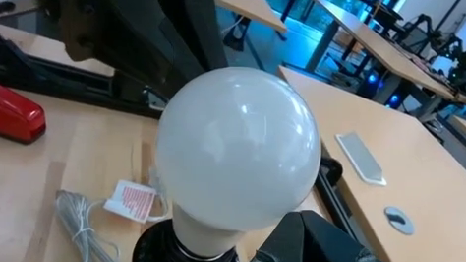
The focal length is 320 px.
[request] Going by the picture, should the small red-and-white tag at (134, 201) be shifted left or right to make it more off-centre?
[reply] left
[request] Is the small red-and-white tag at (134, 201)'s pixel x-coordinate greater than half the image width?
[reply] no
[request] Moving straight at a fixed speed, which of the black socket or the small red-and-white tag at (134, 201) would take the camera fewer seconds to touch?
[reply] the black socket
